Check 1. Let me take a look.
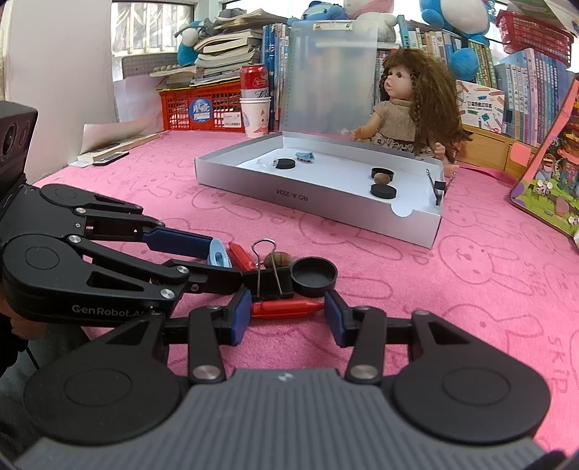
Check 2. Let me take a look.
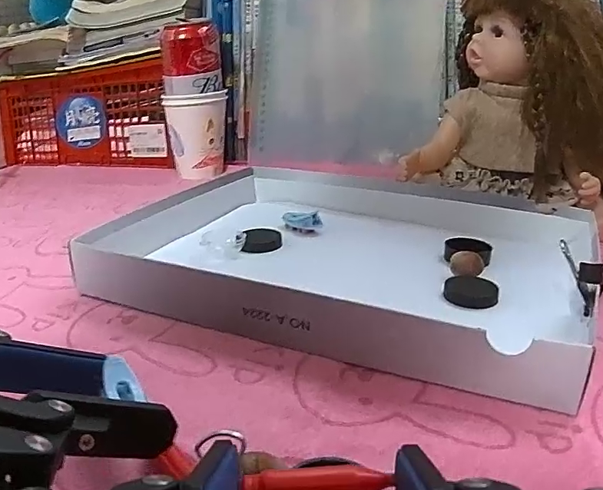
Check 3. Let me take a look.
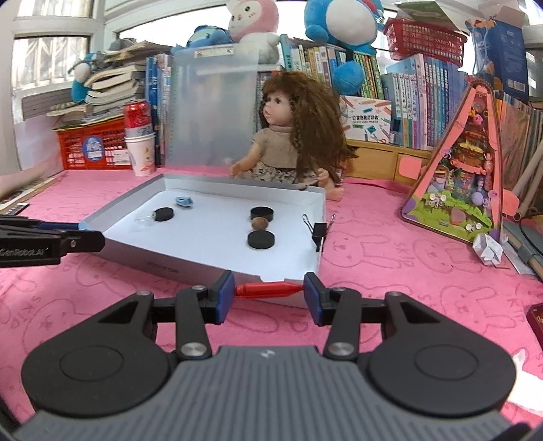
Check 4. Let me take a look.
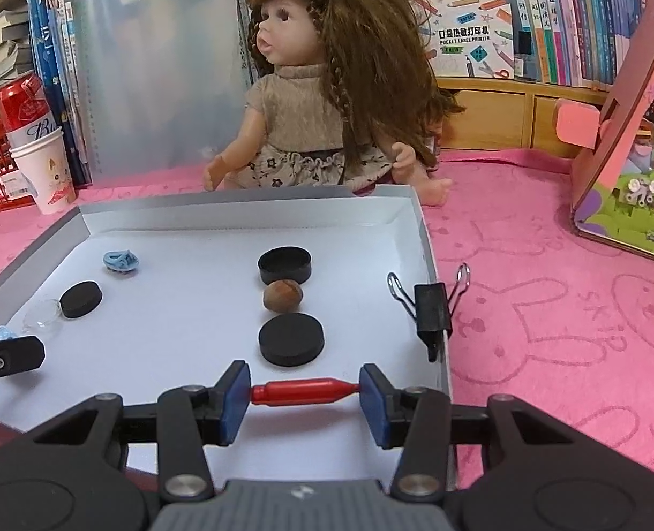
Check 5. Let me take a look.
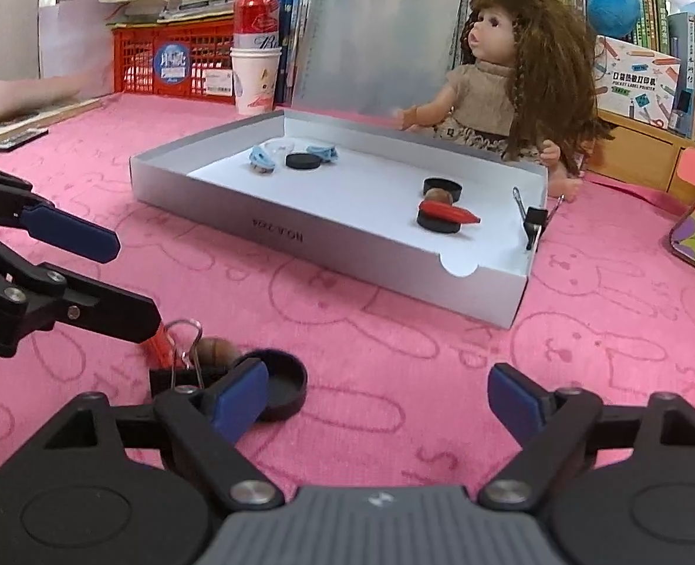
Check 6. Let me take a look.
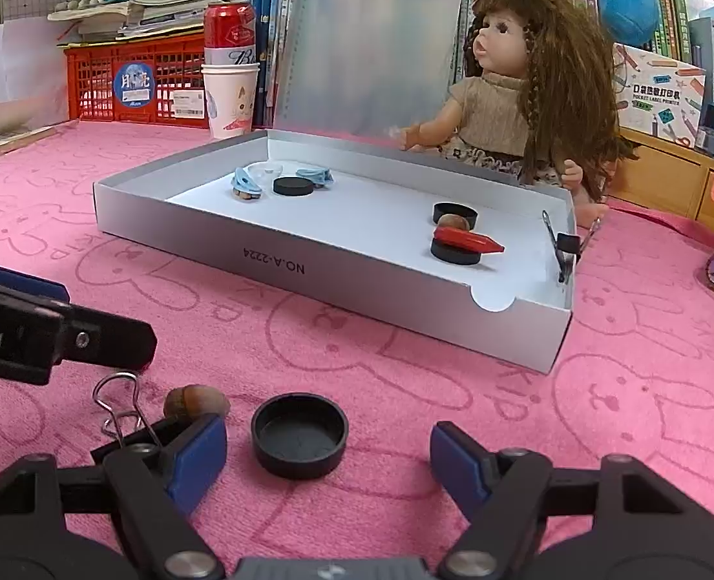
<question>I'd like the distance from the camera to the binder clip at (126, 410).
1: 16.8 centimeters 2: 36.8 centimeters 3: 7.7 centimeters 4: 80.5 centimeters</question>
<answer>1</answer>
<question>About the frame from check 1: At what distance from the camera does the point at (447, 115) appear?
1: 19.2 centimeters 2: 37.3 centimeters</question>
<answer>2</answer>
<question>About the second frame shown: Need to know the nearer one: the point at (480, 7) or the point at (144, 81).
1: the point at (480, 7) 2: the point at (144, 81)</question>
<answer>1</answer>
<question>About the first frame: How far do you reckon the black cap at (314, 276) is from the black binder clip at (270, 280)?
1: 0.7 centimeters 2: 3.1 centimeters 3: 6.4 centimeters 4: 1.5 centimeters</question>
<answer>2</answer>
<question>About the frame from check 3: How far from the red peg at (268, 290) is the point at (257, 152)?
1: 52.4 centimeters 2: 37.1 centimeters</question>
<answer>2</answer>
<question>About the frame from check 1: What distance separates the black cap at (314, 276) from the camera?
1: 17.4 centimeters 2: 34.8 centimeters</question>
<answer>1</answer>
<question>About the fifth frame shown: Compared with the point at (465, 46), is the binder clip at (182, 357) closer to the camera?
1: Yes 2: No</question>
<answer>1</answer>
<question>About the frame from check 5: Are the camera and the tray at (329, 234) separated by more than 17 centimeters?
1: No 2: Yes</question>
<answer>2</answer>
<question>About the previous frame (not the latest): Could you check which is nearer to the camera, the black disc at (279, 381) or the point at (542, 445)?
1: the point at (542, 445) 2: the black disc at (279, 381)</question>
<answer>1</answer>
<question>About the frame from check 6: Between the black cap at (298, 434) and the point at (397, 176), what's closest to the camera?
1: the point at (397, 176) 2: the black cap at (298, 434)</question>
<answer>2</answer>
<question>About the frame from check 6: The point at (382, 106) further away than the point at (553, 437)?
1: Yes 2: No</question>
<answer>1</answer>
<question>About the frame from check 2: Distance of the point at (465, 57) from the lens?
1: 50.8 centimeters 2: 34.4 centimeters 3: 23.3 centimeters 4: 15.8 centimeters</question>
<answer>1</answer>
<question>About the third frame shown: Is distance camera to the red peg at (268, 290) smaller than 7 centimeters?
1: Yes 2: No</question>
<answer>2</answer>
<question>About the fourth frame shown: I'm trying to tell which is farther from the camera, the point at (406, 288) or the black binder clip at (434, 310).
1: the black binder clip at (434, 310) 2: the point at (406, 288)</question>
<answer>2</answer>
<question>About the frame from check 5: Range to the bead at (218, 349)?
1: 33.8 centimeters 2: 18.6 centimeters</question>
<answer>2</answer>
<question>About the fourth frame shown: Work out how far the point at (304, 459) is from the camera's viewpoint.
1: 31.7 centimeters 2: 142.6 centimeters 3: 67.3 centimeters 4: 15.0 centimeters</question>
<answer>4</answer>
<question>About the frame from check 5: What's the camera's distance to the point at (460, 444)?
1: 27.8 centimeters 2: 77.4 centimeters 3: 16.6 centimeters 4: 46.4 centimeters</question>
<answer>3</answer>
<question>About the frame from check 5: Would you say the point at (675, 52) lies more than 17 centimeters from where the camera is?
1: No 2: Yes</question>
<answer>2</answer>
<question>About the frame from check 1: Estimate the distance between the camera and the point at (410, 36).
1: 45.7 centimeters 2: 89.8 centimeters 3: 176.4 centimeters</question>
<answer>1</answer>
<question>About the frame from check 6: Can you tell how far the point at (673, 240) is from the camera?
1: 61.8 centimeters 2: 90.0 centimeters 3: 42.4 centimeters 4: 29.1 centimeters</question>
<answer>3</answer>
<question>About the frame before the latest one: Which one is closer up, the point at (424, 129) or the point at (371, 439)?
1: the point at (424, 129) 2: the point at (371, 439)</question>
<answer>2</answer>
